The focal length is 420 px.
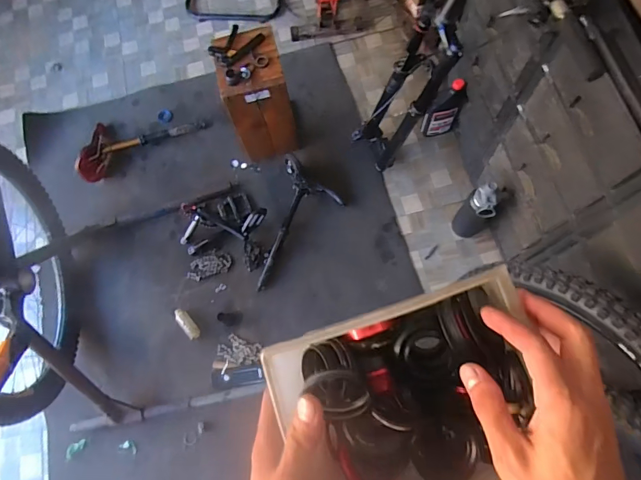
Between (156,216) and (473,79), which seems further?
(156,216)

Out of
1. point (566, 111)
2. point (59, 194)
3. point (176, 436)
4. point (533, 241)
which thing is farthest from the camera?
point (59, 194)

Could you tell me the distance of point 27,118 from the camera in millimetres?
1609

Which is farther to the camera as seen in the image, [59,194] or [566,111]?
[59,194]

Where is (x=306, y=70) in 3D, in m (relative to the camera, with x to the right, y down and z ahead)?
(-0.056, -0.663, 1.636)

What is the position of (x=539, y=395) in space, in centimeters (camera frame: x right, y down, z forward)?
(14.1, 10.0, 26.9)

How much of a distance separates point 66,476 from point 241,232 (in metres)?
0.942

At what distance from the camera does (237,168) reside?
62.62 inches

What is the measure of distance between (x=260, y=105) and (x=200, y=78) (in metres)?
0.631

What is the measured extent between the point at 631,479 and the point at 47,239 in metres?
1.718

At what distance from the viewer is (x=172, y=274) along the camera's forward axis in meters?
1.476

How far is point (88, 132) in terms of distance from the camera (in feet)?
5.385

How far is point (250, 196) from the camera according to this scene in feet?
5.058

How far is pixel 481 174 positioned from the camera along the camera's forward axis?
1.427 metres

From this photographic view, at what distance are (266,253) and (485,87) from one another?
85.6 cm

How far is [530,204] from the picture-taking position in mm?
1151

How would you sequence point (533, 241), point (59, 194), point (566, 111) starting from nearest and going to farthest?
point (566, 111)
point (533, 241)
point (59, 194)

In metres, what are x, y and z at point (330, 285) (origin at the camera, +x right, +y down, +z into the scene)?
(0.033, 0.158, 1.452)

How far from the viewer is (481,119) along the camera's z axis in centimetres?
130.2

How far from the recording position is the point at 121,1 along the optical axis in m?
1.817

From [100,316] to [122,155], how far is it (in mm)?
596

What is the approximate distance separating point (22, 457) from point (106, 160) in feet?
3.370

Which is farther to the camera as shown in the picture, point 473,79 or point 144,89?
point 144,89
